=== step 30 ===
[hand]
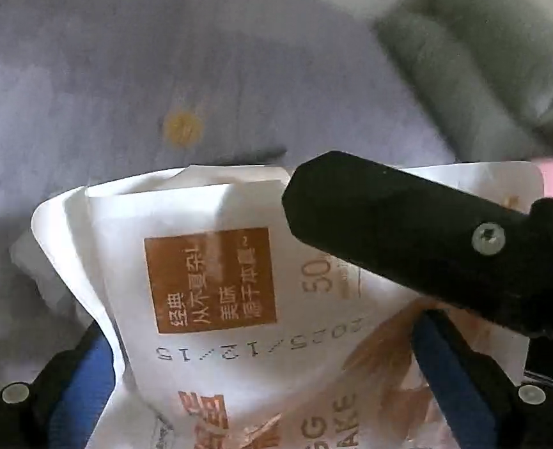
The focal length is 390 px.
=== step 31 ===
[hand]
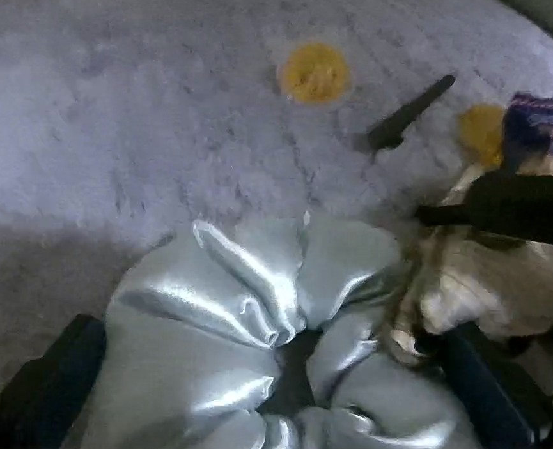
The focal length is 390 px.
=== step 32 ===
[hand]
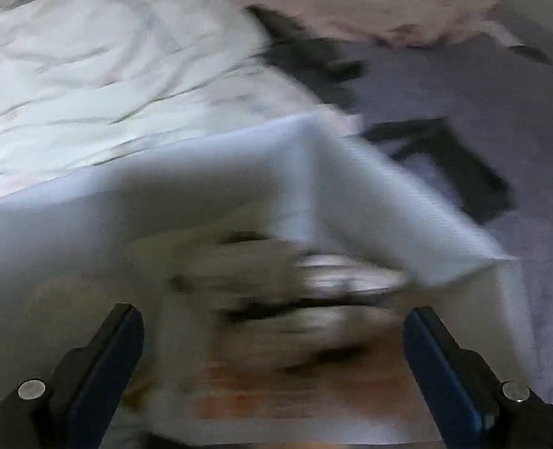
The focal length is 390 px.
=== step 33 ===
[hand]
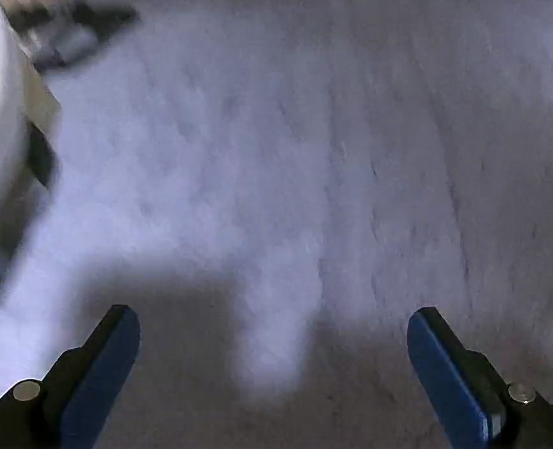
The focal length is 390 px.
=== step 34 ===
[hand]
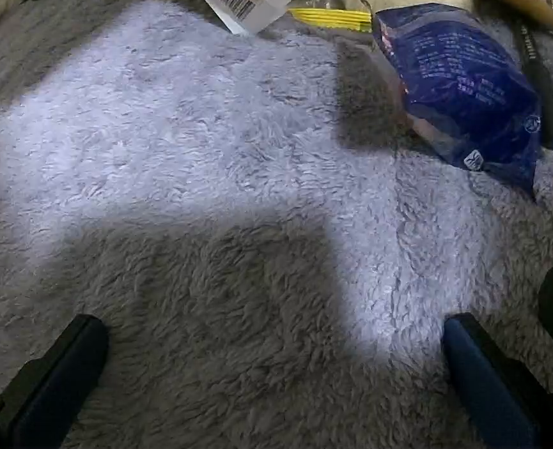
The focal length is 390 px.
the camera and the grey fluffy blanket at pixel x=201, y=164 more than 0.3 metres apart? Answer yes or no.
No.
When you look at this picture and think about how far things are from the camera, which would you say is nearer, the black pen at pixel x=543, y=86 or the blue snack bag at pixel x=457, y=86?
It's the blue snack bag.
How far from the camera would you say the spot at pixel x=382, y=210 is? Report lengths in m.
It's about 0.121 metres away.
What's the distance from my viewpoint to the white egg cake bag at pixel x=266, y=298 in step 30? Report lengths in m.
Close to 0.118 metres.
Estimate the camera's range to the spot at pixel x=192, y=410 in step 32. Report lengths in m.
Depth: 0.167 metres.
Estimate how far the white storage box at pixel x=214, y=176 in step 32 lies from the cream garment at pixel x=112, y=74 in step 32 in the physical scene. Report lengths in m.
I'd say 0.182 metres.
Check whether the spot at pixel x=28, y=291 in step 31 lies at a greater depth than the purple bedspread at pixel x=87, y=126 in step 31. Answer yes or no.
No.
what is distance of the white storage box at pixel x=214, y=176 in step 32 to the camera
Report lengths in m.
The white storage box at pixel x=214, y=176 in step 32 sits about 0.176 metres away.
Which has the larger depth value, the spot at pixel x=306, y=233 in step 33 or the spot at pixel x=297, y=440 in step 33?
Farther: the spot at pixel x=306, y=233 in step 33
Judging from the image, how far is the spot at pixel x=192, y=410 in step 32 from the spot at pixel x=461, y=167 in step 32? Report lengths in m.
Roughly 0.308 metres.
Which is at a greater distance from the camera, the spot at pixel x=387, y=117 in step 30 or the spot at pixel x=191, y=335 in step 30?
The spot at pixel x=387, y=117 in step 30 is farther.
